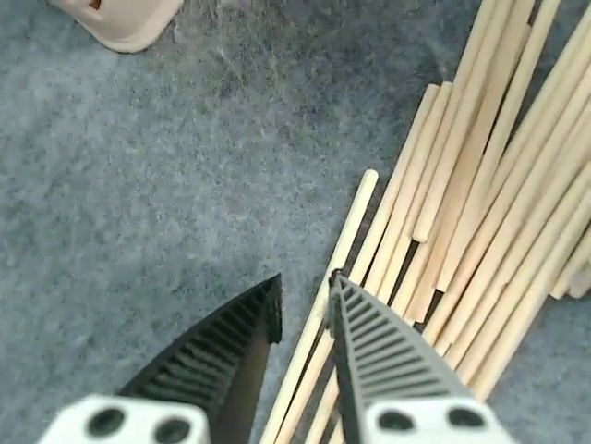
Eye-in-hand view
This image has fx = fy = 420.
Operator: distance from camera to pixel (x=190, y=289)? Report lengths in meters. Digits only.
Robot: 0.185
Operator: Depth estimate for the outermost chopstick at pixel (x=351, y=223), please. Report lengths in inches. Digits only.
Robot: 6.5
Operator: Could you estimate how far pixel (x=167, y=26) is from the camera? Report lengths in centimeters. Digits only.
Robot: 17.8
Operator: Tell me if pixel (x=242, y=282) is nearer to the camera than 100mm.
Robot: no
